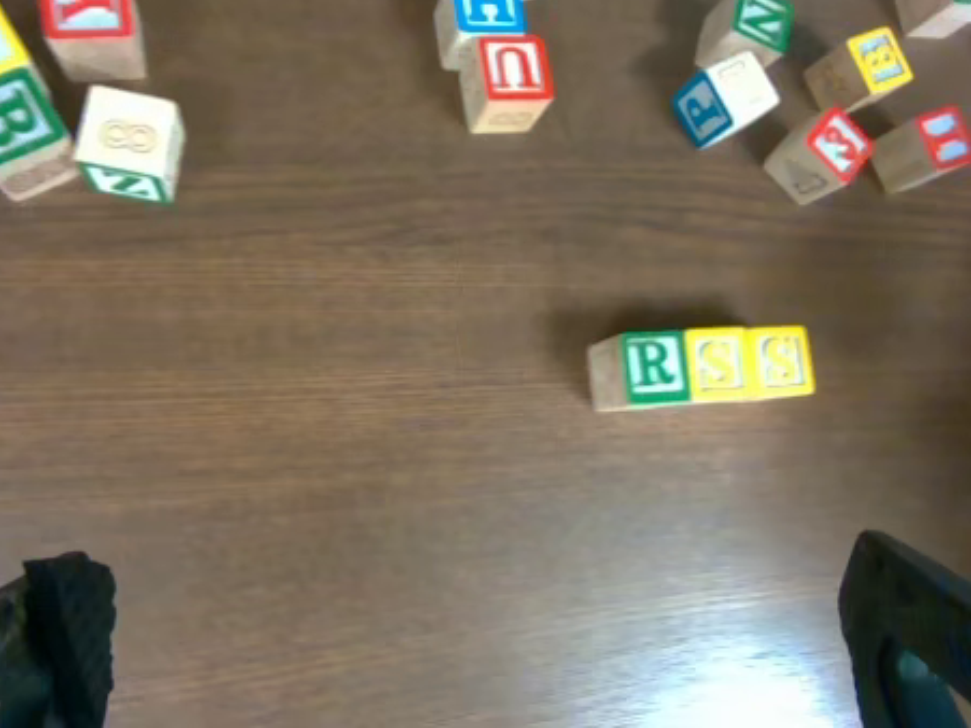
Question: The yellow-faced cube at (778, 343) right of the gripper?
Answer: Yes.

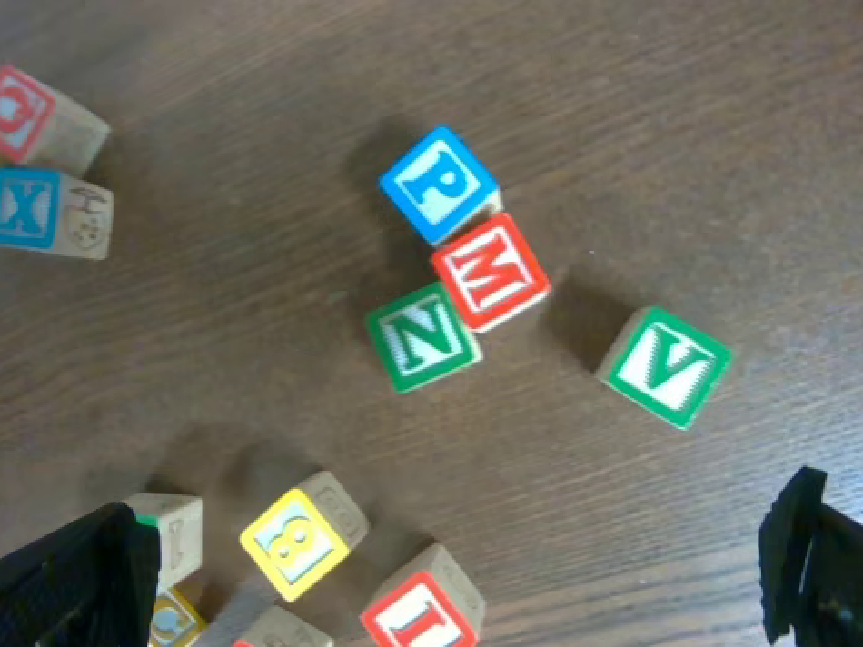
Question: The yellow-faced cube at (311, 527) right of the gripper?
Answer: No.

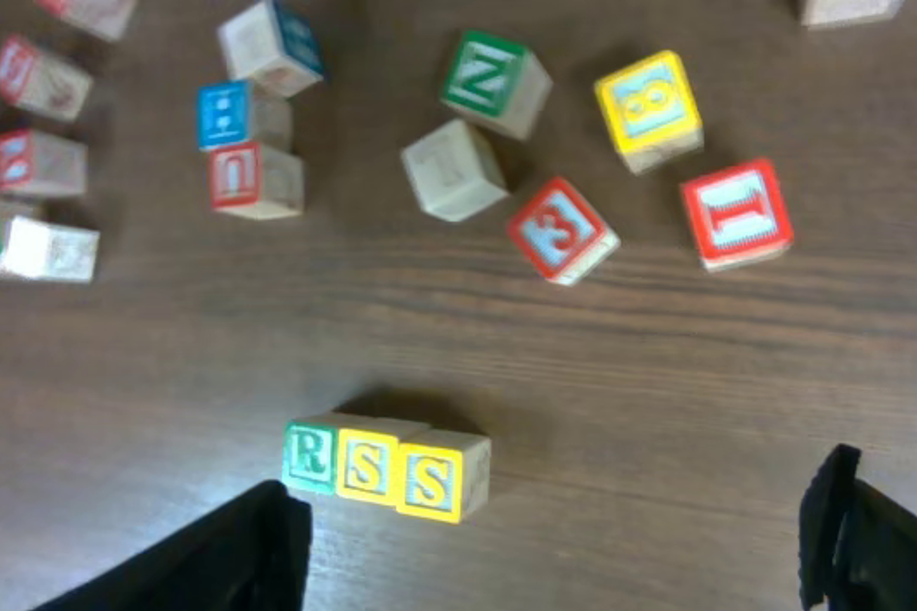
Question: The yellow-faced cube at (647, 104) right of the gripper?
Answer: Yes.

